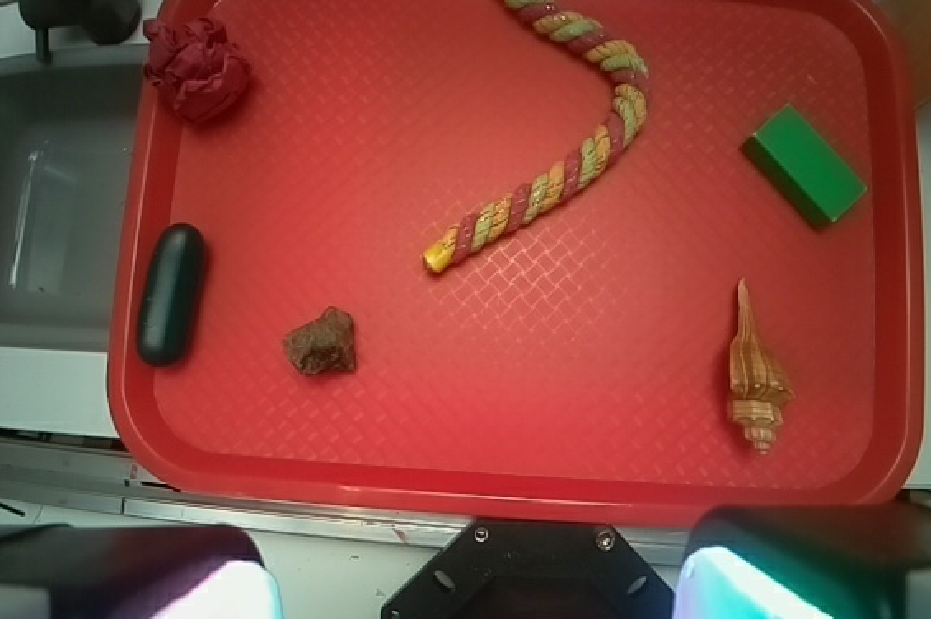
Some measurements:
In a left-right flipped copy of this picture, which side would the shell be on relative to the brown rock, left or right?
left
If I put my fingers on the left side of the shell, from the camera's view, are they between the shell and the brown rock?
yes
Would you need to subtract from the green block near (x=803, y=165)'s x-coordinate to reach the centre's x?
yes
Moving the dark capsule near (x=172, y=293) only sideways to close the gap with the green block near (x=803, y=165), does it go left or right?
right
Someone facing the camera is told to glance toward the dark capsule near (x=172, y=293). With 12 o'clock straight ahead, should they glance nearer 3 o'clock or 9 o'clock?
3 o'clock
